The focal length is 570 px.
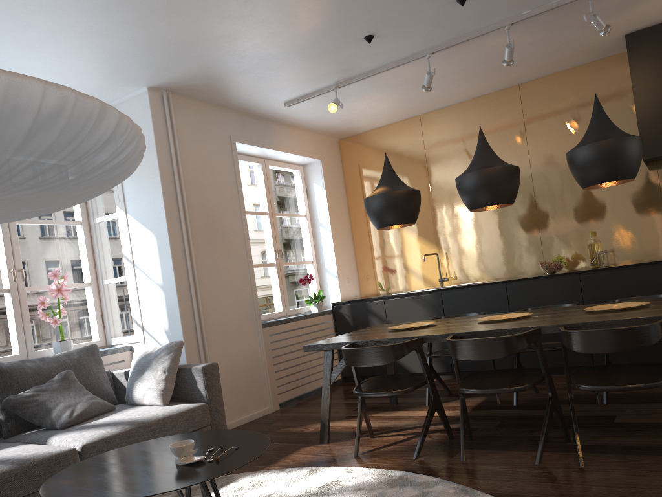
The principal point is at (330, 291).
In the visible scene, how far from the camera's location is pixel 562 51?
4951 mm

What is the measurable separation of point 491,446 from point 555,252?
9.62 feet

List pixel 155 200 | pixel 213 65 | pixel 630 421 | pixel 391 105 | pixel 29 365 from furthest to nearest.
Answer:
pixel 391 105 → pixel 155 200 → pixel 213 65 → pixel 29 365 → pixel 630 421

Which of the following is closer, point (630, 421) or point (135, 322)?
point (630, 421)

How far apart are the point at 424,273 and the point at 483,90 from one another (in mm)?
1987

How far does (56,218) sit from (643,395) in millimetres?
52880

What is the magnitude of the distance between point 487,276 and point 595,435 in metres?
2.93

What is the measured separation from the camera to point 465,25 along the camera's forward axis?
4148 millimetres

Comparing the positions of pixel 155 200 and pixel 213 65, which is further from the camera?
pixel 155 200

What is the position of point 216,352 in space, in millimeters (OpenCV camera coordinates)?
(-944, 503, 4729)

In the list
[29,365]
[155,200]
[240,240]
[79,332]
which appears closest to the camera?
[29,365]

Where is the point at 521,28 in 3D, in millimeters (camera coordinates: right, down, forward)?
(1444, -1996, 4337)

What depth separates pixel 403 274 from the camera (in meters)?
6.52

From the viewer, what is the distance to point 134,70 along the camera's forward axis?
4105 millimetres

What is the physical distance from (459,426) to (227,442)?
1988 mm

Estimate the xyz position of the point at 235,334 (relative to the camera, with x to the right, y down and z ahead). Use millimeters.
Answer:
(-825, 375, 4945)

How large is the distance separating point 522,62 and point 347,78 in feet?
5.23

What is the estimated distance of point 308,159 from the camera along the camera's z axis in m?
6.31

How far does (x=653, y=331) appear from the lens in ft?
8.55

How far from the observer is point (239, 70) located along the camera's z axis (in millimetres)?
4367

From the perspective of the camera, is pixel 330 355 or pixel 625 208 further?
pixel 625 208

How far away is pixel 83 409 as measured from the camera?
3537 millimetres

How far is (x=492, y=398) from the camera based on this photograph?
14.8ft
